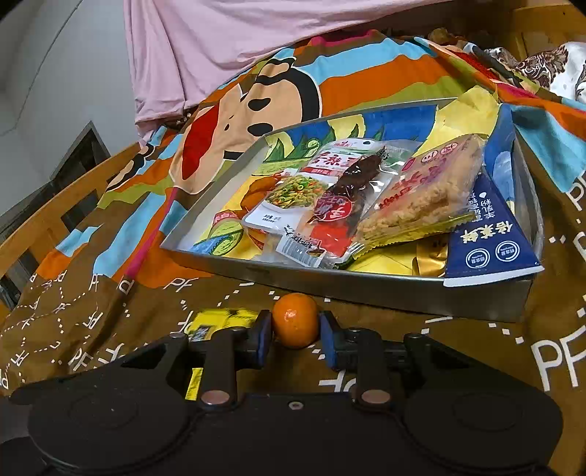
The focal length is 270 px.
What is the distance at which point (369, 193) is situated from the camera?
0.589ft

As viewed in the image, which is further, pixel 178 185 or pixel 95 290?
pixel 178 185

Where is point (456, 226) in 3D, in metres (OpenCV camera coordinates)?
(0.081, -0.013, 0.121)

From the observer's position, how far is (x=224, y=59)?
1.954 ft

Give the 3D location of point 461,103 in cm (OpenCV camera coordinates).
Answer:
(17.6, -15.9, 22.1)

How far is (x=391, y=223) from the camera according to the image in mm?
150

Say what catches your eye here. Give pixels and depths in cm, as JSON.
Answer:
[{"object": "small orange", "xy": [295, 320], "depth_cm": 13.0}, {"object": "tray", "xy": [366, 286], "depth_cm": 13.1}, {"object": "blue pack", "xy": [487, 238], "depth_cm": 10.4}, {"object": "rice cracker", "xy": [421, 197], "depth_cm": 13.3}]

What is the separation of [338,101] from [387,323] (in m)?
0.370

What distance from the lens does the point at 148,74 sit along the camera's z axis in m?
0.665

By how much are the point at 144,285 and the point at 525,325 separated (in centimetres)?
34.2

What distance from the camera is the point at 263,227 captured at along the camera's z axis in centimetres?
19.8

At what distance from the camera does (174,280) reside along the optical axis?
27.1 centimetres

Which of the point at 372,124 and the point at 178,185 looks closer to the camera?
the point at 372,124

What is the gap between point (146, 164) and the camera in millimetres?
635

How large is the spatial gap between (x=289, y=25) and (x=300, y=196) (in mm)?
558

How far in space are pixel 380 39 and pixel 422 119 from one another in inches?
11.11

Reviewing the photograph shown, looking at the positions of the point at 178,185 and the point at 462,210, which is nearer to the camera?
the point at 462,210

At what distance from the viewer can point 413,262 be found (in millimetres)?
143
